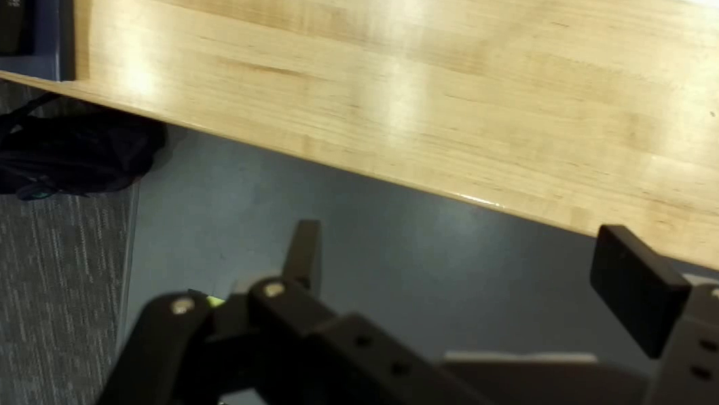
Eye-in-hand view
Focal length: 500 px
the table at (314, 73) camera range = 15.6 inches
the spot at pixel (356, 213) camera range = 58.7 inches
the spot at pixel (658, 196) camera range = 14.5 inches
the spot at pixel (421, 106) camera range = 15.2 inches
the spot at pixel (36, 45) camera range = 16.6 inches
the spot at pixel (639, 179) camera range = 14.4 inches
